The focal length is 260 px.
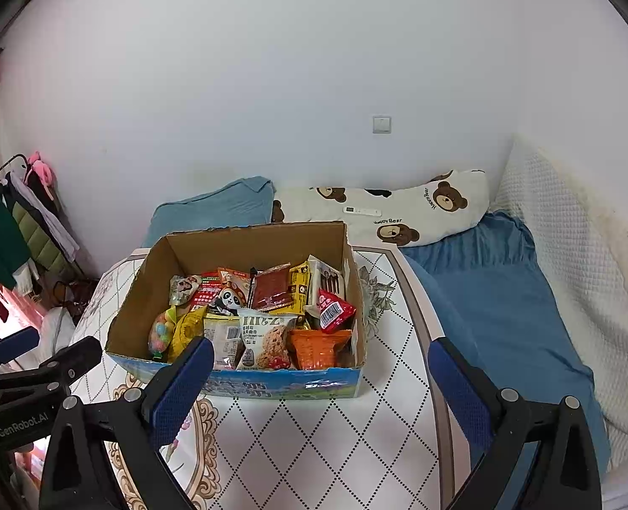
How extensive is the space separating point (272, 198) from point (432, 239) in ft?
2.298

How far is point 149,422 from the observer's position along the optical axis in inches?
2.20

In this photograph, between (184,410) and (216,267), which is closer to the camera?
(184,410)

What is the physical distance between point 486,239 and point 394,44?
34.63 inches

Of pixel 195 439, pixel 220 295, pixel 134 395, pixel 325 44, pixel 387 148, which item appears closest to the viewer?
pixel 134 395

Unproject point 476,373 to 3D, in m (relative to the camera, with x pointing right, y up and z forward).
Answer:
(0.058, -0.042, 0.073)

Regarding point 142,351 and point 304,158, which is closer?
point 142,351

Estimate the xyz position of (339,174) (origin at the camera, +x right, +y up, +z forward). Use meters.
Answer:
(0.114, 0.365, 1.135)

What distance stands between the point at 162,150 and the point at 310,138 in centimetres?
71.0

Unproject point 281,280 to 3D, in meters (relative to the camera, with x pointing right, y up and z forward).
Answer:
(-0.049, -0.037, 0.388)

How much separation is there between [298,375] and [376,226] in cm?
87.2

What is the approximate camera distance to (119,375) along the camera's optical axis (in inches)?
12.23

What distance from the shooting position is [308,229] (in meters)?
0.407

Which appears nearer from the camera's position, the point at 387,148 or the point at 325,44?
the point at 325,44

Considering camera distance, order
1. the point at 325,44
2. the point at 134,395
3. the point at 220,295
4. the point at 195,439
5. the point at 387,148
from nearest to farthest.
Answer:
the point at 134,395 < the point at 195,439 < the point at 220,295 < the point at 325,44 < the point at 387,148

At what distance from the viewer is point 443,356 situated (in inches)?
3.54

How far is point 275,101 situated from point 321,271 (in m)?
0.850

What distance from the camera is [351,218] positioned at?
1.063 meters

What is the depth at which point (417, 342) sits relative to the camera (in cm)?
34.6

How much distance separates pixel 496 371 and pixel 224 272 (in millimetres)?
734

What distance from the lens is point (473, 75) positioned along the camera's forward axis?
2.468 ft

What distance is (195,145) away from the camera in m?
1.032

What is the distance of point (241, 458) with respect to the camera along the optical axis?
243mm
